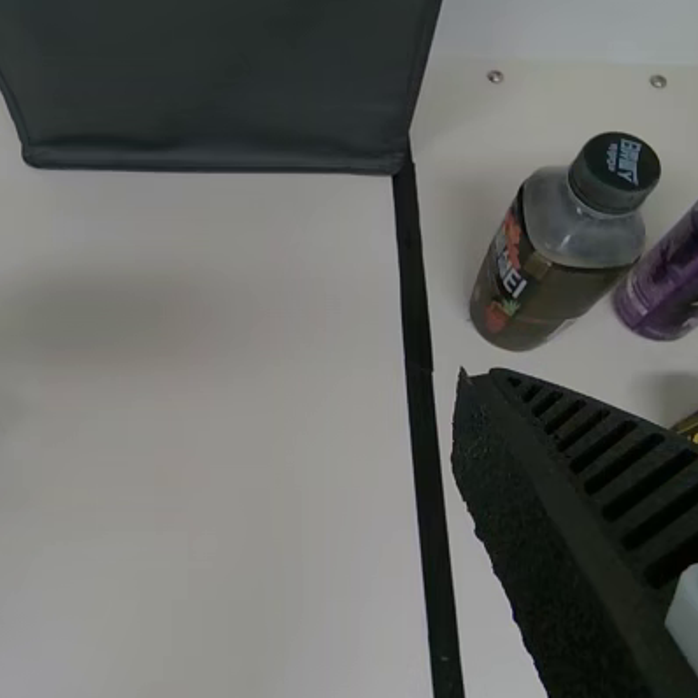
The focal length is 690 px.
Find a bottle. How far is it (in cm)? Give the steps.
Position in the image: (569, 237)
Opposite edges: (509, 209), (623, 273)
Size in the image = sqrt((623 - 509)**2 + (273 - 209)**2) = 131 px
Actual size ~ 7.2 cm
Distance = focal length * actual size / size in the image = 690 * 7.2 / 131 = 37.9 cm
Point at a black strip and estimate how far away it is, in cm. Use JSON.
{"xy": [413, 276], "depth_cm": 50.7}
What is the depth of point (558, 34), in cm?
58.1
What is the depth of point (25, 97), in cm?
48.7
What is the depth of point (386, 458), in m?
0.448
